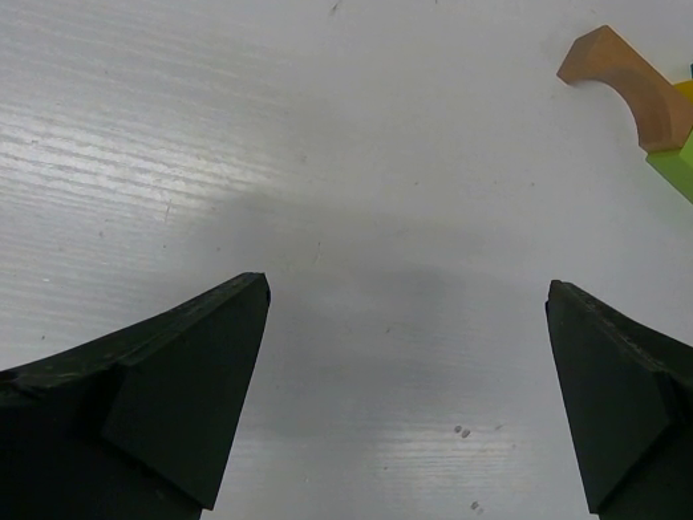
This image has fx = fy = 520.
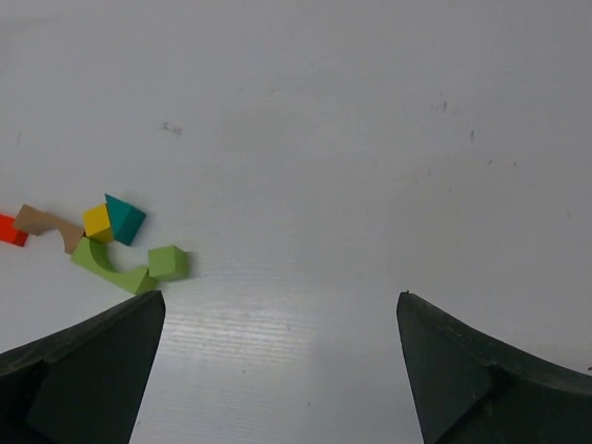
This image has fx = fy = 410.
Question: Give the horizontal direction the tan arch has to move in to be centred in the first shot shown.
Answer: Left.

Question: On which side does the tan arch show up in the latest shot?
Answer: Left.

